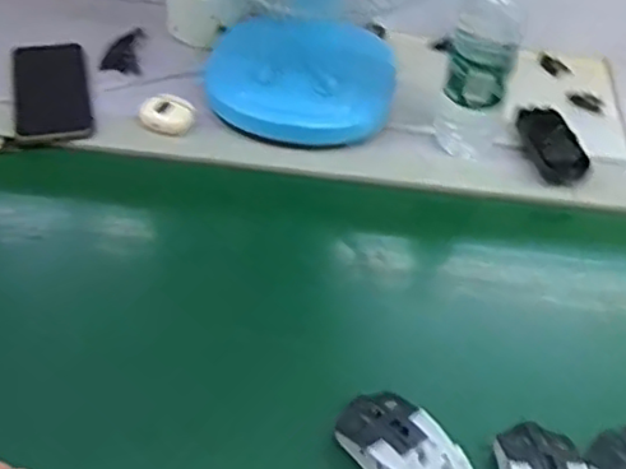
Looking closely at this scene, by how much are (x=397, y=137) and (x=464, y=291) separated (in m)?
0.182

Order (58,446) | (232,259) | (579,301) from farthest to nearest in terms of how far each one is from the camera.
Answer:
(58,446)
(232,259)
(579,301)

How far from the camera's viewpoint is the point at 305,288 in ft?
2.906

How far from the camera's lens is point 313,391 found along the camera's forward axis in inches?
35.83

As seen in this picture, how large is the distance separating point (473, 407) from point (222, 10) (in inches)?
20.31

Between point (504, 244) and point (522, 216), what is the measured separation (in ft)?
0.118

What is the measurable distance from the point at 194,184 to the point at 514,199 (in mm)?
335

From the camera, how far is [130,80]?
0.840m

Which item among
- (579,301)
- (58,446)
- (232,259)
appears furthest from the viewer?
(58,446)

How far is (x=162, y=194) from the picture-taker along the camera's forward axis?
2.758 feet

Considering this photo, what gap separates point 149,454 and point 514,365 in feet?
1.441

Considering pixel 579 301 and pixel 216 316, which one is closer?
pixel 579 301

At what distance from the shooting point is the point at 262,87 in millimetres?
793

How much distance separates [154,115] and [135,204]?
4.58 inches

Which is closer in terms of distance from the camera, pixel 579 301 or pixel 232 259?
pixel 579 301

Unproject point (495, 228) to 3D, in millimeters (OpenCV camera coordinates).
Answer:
(191, -7, 818)

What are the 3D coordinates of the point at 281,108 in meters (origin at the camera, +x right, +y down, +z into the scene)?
(-0.032, -0.129, 0.796)

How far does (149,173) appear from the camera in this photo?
82.5cm

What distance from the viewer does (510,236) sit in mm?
814

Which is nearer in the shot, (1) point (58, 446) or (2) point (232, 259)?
(2) point (232, 259)

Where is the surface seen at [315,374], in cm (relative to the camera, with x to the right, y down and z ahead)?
(0.3, 15.9, 90.6)

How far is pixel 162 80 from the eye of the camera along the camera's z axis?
84.5 centimetres

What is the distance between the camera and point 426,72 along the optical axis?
3.123ft
